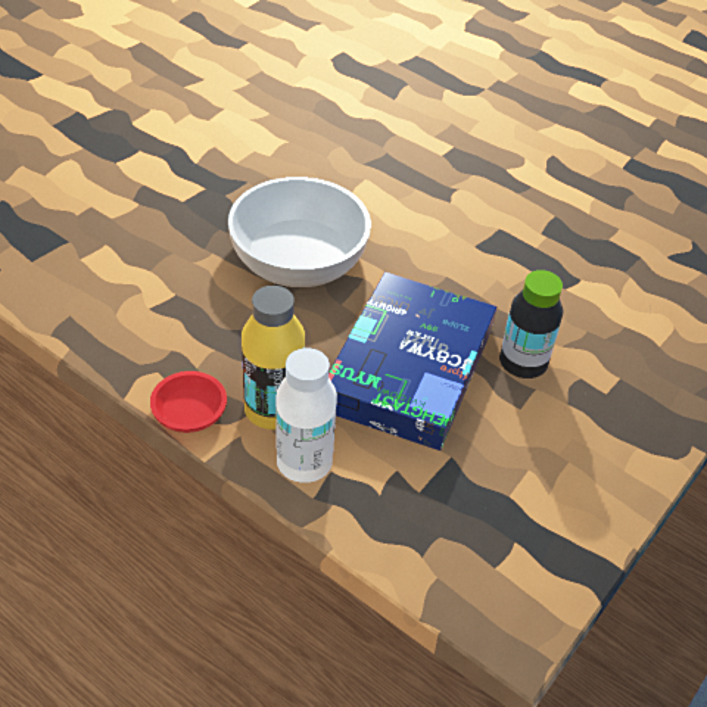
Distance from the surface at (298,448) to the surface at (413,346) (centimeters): 14.9 cm
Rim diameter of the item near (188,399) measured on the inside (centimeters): 5.2 cm
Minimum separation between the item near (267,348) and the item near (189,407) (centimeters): 1.3 cm
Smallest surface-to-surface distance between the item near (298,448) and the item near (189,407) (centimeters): 5.2 cm
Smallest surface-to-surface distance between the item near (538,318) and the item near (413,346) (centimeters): 1.4 cm
